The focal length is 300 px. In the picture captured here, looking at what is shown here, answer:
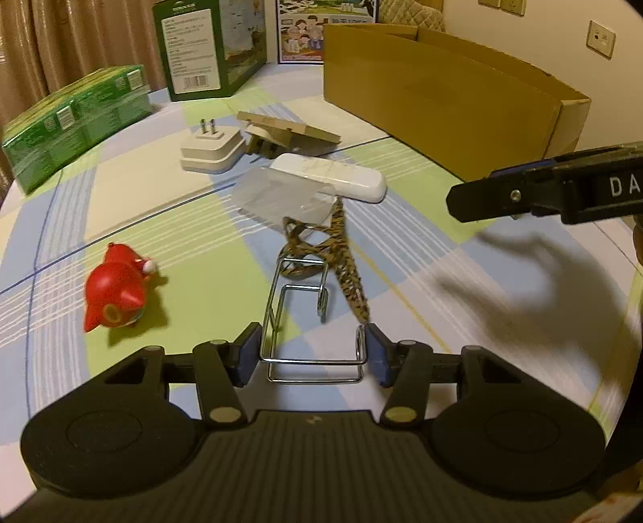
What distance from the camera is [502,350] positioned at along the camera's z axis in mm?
166

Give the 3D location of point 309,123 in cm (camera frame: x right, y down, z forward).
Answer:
(-0.7, -17.6, 37.3)

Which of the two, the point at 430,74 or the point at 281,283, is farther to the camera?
the point at 430,74

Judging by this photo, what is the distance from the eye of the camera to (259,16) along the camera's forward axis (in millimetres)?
495

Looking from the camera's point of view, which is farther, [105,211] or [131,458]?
[105,211]

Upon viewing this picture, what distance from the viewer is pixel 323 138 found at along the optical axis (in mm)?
296

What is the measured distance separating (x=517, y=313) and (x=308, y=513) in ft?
0.695

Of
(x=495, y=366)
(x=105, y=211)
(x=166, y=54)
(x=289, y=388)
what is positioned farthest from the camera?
(x=166, y=54)

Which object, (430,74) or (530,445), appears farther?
(430,74)

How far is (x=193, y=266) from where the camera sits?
21.6 centimetres

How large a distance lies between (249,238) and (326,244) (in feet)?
0.218

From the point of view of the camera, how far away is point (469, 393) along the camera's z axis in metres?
0.064

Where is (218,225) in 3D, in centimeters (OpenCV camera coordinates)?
(-8.2, -2.7, 24.6)

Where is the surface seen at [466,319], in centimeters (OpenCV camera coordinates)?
(10.4, 4.3, 18.3)

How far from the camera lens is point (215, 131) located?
0.967ft

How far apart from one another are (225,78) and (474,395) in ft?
1.737

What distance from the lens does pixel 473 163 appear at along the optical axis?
26.6 centimetres

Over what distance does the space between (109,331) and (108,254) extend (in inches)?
2.23

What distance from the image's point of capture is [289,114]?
0.392 metres

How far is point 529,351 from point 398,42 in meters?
0.318

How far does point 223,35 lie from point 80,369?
0.483 metres

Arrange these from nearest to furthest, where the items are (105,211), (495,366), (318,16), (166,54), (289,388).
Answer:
(495,366)
(289,388)
(105,211)
(166,54)
(318,16)

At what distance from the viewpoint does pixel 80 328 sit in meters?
0.174
